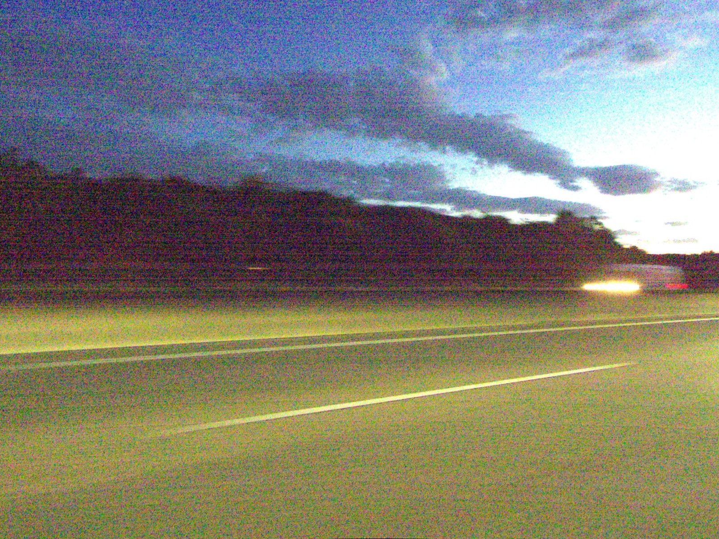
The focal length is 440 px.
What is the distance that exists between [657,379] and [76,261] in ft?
105

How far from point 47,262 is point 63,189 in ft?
16.0

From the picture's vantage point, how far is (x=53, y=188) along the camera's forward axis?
2874cm

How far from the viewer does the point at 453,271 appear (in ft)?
140

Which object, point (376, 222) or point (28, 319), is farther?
point (376, 222)

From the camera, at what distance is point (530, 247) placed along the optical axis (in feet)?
162

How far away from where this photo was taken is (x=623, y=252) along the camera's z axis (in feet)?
203

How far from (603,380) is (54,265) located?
30.9 metres

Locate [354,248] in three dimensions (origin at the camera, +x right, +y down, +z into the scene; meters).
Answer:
(-0.41, -1.74, 38.18)

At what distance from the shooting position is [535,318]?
13.0 meters

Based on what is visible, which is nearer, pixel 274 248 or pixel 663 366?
pixel 663 366

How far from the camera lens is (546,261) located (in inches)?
1942

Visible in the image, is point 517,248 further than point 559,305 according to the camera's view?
Yes

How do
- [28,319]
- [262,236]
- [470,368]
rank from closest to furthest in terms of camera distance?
1. [470,368]
2. [28,319]
3. [262,236]

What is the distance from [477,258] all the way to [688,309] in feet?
87.7

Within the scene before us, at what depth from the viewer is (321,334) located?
979cm

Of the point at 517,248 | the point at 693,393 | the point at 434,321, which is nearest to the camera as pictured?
the point at 693,393

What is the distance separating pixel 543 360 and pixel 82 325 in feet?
26.3

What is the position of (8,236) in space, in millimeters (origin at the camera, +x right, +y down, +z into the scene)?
(-21167, -1879, 27879)

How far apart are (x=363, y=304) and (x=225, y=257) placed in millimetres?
24038

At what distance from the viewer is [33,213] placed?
27633mm

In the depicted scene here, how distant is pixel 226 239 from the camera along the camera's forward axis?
32.9 m

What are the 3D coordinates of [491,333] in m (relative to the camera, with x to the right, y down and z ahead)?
(3.24, 1.49, 10.66)
